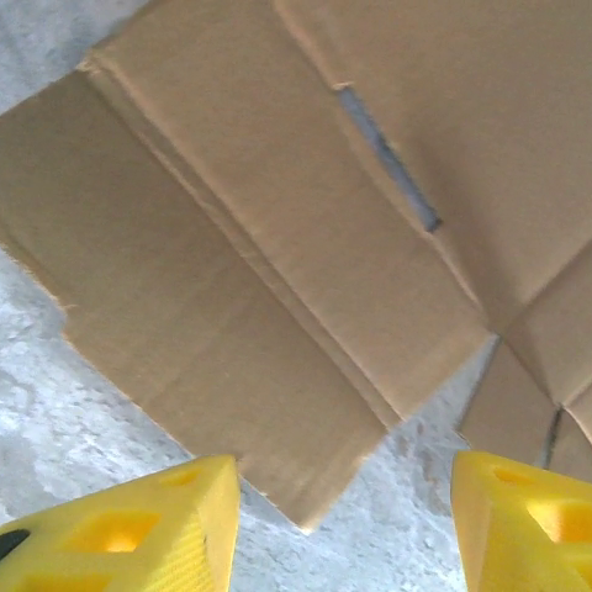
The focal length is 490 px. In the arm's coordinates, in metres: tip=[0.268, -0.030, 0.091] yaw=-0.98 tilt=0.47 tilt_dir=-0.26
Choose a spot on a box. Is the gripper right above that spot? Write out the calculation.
Box: pixel (239, 264)
Where the gripper would land: (262, 370)
Gap right in the image ≈ -0.006 m
Gap up in the image ≈ 0.036 m
Image right, in the arm's axes = (cos(yaw), sin(yaw)) = (cos(-0.98), sin(-0.98)) = (0.557, -0.830)
Image up, in the arm's axes = (-sin(yaw), cos(yaw)) = (0.830, 0.557)
Move = gap right * image right + gap up * image up = -0.006 * (0.557, -0.830) + 0.036 * (0.830, 0.557) = (0.027, 0.025) m
New position = tip + move = (0.268, -0.030) + (0.027, 0.025) = (0.295, -0.005) m
Distance to move = sqrt(0.027^2 + 0.025^2) = 0.037 m
Lined up (within 0.02 m)? 0.037 >= 0.02, so no
